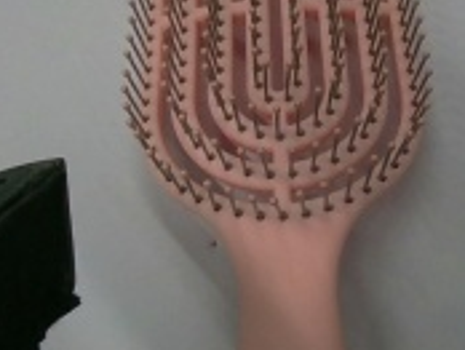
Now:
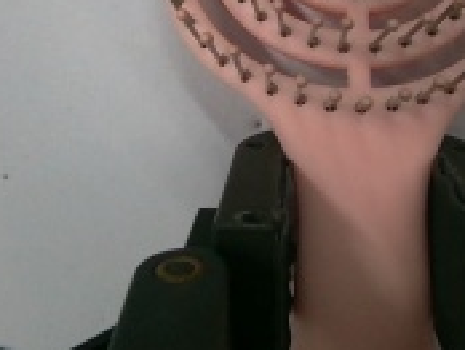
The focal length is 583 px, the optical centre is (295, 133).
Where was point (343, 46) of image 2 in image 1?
[270, 174]
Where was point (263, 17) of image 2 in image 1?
[212, 157]
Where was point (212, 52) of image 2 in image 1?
[175, 184]
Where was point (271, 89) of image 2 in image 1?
[217, 207]
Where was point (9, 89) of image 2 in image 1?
hidden
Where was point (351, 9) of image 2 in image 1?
[275, 148]
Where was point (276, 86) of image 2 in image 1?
[220, 205]
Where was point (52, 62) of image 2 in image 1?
hidden
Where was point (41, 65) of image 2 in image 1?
hidden
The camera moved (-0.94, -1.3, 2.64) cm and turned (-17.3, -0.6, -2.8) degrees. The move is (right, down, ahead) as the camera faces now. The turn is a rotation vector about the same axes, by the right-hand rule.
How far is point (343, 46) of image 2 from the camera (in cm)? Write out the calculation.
In image 1: (270, 174)
Lens distortion: small
With the camera's turn undone = (270, 174) rotated by (17.3, 0.6, 2.8) degrees = (278, -6)
Parallax in x = 278 − 343 = -65 px
Pixels from centre = 278 − 295 = -17 px
Depth = (focal length × move right − pixels from centre × move ahead) ÷ parallax = (583 × (-0.94) − (-17) × 2.64) ÷ (-65) = (-548.02 − (-44.88)) ÷ (-65) = -503.14 ÷ (-65) = 7.7 cm
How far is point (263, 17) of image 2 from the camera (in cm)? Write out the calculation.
In image 1: (212, 157)
Lens distortion: small
With the camera's turn undone = (212, 157) rotated by (17.3, 0.6, 2.8) degrees = (219, -27)
Parallax in x = 219 − 263 = -44 px
Pixels from centre = 219 − 295 = -76 px
Depth = (focal length × move right − pixels from centre × move ahead) ÷ parallax = (583 × (-0.94) − (-76) × 2.64) ÷ (-44) = (-548.02 − (-200.64)) ÷ (-44) = -347.38 ÷ (-44) = 7.9 cm
